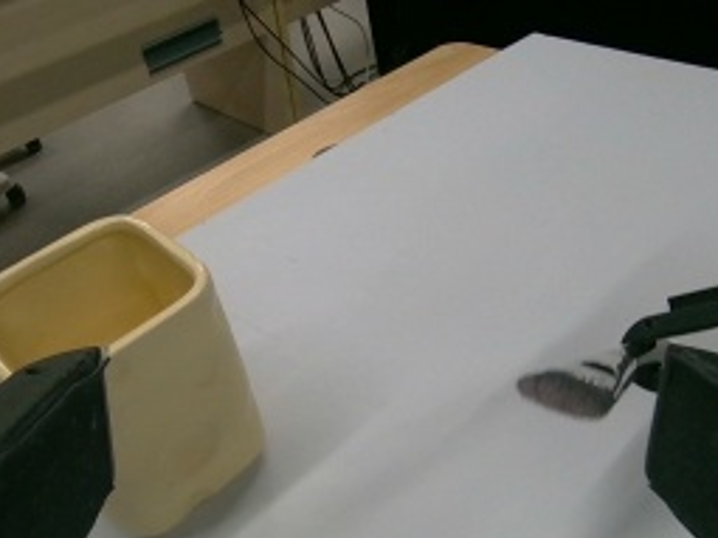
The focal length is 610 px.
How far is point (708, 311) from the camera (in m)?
0.21
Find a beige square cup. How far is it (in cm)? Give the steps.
Pixel: (111, 288)
Edges: (41, 252), (232, 481)
Span in the image = √((232 − 41)² + (481 − 252)²) = 298 px
Physical span ≈ 12.8 cm
Depth = focal length × physical span / span in the image = 610 × 12.8 / 298 = 26.2 cm
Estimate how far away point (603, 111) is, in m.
0.47
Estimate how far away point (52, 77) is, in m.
1.31
